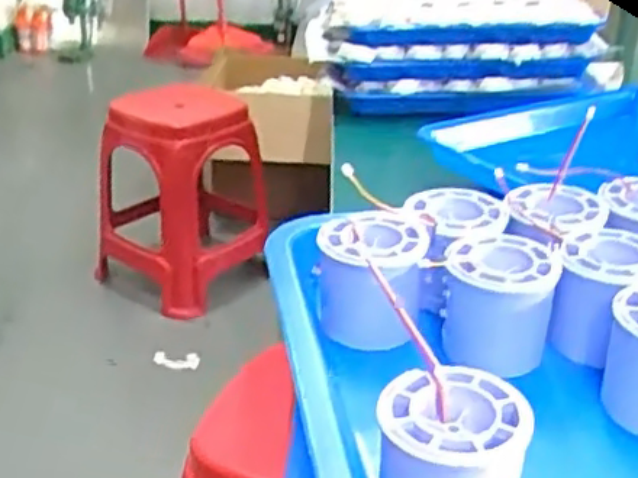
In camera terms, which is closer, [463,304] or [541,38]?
[463,304]

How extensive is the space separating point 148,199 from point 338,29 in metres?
1.083

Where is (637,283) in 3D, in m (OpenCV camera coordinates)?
(0.149, 0.021, 0.399)

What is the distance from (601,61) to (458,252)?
846 millimetres

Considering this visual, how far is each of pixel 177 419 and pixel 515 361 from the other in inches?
60.56

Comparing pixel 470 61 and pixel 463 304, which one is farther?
pixel 470 61

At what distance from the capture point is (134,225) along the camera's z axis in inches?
85.75

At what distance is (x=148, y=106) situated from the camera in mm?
2097

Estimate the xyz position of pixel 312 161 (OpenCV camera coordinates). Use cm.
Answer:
(-1.7, -20.1, 224.2)

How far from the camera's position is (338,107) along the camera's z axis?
1.134 metres

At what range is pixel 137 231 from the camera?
2174mm

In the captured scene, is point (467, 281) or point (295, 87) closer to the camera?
point (467, 281)

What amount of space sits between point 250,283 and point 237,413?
4.447 feet

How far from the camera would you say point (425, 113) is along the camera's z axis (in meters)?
1.091

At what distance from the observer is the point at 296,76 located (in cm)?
251.0

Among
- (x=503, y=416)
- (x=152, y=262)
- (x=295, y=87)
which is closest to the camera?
(x=503, y=416)

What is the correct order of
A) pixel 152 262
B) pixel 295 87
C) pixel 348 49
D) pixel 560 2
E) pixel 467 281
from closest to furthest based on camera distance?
pixel 467 281 → pixel 348 49 → pixel 560 2 → pixel 152 262 → pixel 295 87

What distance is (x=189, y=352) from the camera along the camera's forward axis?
1.895m

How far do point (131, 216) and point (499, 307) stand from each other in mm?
1819

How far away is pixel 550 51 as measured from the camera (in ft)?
3.659

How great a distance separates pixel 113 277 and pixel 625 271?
1.795 m

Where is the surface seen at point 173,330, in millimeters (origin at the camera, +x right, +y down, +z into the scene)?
(-333, 211, 2000)

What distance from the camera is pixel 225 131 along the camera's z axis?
6.400ft
